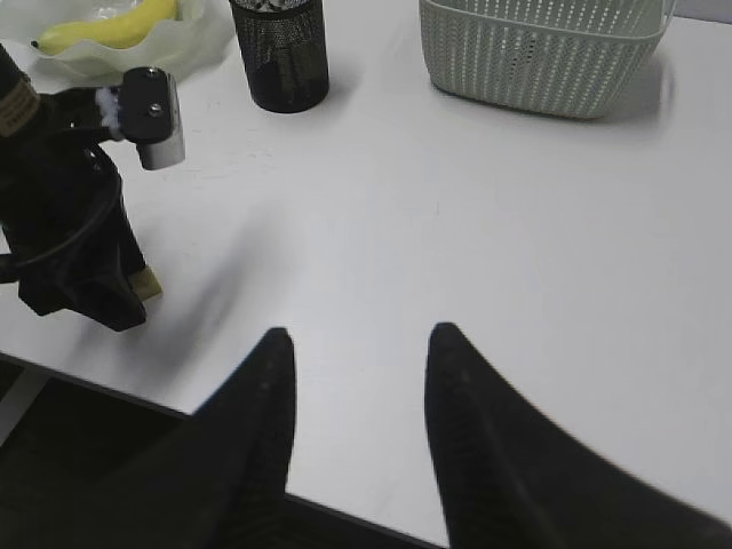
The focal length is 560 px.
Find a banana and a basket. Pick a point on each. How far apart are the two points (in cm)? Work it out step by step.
Banana: pixel (122, 31), depth ≈ 54.7 cm
Basket: pixel (561, 57), depth ≈ 45.4 cm
Offset in the image plane ≈ 39.6 cm
Depth offset = 54.7 - 45.4 = 9.3 cm
Total distance = √(offset in the image plane² + depth offset²) = √(39.6² + 9.3²) = 40.7 cm
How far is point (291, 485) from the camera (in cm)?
32.5
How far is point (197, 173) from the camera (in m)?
0.480
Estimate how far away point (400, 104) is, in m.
0.529
